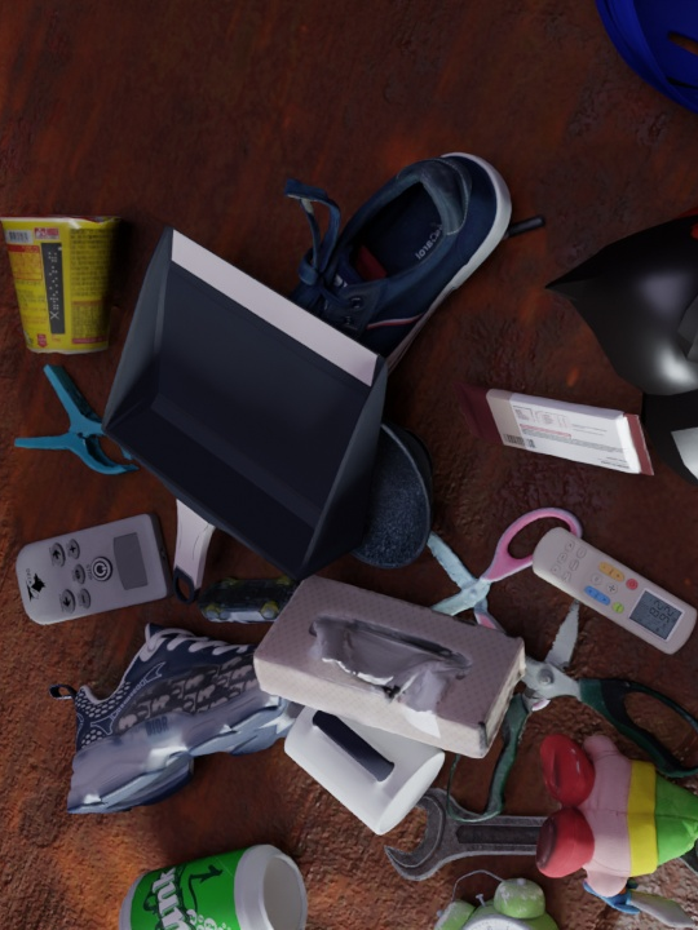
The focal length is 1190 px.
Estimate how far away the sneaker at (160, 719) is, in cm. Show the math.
Opposite edges: (70, 812), (294, 704)
Physical size across the view ≈ 20.4 cm
Apparent size = √((294 − 70)² + (812 − 704)²) = 249 px
Distance = focal length × physical size / apparent size = 1190 × 20.4 / 249 = 97.5 cm
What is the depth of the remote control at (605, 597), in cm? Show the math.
Opposite edges: (537, 543), (690, 637)
Physical size across the view ≈ 13.0 cm
Apparent size = √((690 − 537)² + (637 − 543)²) = 180 px
Distance = focal length × physical size / apparent size = 1190 × 13.0 / 180 = 85.9 cm
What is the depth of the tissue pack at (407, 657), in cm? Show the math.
Opposite edges: (270, 628), (508, 702)
Physical size across the view ≈ 18.0 cm
Apparent size = √((508 − 270)² + (702 − 628)²) = 249 px
Distance = focal length × physical size / apparent size = 1190 × 18.0 / 249 = 86.0 cm
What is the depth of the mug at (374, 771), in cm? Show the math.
Opposite edges: (301, 712), (420, 799)
Physical size across the view ≈ 11.2 cm
Apparent size = √((420 − 301)² + (799 − 712)²) = 147 px
Distance = focal length × physical size / apparent size = 1190 × 11.2 / 147 = 90.7 cm
